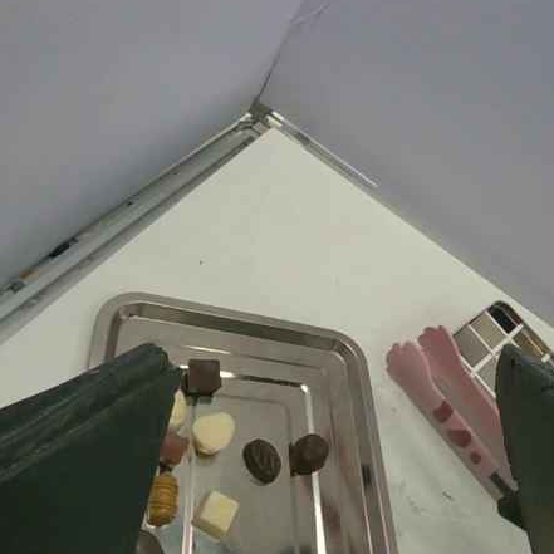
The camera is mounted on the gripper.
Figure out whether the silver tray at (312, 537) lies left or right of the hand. left
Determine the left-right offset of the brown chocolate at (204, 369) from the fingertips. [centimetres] 11.6 cm to the left
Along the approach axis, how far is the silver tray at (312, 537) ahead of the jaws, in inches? approximately 1.6 in
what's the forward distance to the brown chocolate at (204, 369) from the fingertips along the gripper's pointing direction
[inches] approximately 6.1 in
